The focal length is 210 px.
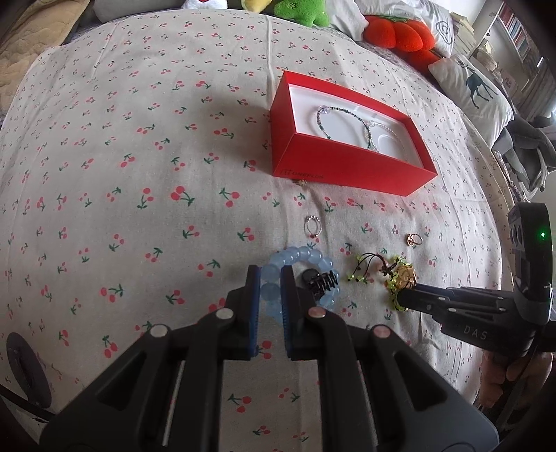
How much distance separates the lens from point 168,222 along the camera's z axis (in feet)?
0.468

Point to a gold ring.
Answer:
[414,239]

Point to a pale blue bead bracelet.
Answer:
[302,255]

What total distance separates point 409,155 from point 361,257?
0.475 feet

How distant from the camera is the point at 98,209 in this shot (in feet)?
0.427

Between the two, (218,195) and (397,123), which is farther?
(397,123)

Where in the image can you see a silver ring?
[311,226]

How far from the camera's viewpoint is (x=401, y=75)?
0.374 meters

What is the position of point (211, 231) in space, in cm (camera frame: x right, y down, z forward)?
(-4.1, 0.9, 15.0)

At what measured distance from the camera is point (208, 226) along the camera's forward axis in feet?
0.492

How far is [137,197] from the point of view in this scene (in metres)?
0.142

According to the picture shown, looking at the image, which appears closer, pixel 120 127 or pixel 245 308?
pixel 245 308

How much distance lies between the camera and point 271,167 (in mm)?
190

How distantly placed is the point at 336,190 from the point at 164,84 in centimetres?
23.1

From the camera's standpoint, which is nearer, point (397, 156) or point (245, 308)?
point (245, 308)

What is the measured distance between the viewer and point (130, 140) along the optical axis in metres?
0.160

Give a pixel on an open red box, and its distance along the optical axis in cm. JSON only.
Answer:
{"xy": [347, 170], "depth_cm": 18.0}

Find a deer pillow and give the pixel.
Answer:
(476, 90)

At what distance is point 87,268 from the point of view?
0.112 meters

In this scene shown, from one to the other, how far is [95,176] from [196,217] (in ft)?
0.342

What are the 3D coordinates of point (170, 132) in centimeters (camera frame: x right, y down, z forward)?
(-9.1, -8.0, 17.3)

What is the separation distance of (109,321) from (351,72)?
0.464 m
